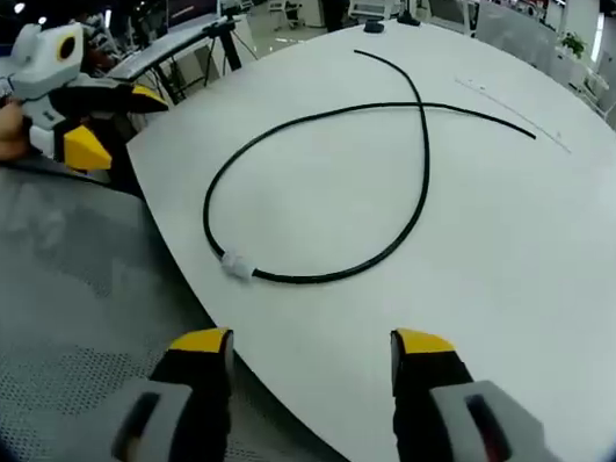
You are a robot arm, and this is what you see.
- How far apart, point to point, are the spot at pixel [385, 79] and the spot at pixel [378, 63]?
1. 9.0cm
2. 19.5cm
3. 42.2cm
- 1
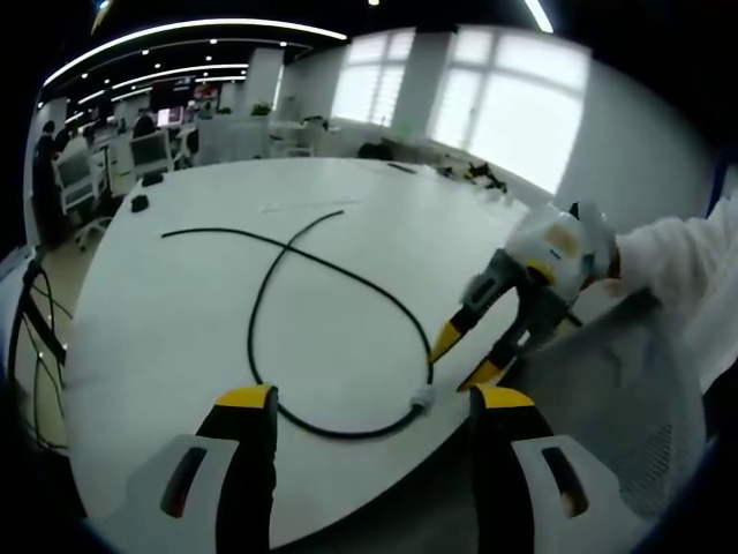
- How far apart, point to point, are the spot at pixel [465, 349] and the spot at pixel [420, 146]?
1. 252.7cm
2. 499.2cm
3. 127.9cm
- 1
